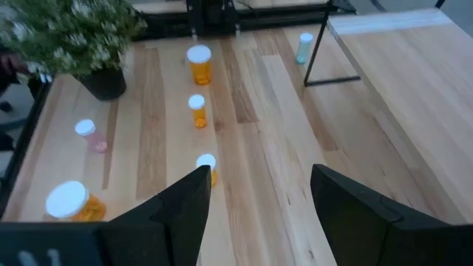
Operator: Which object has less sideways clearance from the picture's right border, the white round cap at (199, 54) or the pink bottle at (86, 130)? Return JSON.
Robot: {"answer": "the white round cap"}
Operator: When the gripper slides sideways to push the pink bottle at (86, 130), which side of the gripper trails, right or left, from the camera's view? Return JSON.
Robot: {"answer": "right"}
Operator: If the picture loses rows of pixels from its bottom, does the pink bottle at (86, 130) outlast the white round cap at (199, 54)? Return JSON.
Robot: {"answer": "no"}
